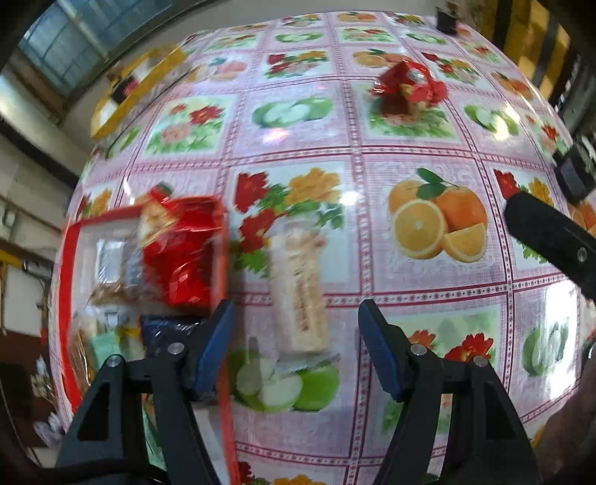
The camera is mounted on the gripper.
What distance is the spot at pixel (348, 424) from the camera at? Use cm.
~11.6cm

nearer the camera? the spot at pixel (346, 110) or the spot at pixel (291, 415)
the spot at pixel (291, 415)

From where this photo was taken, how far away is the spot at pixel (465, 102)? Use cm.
~17.2cm

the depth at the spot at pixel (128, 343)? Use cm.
~13.5cm

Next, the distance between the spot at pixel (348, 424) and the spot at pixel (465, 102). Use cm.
~33.5cm

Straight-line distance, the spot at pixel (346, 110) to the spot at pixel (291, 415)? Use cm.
~26.2cm

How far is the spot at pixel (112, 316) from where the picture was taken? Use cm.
~13.9cm

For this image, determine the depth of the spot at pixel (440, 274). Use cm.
~13.4cm

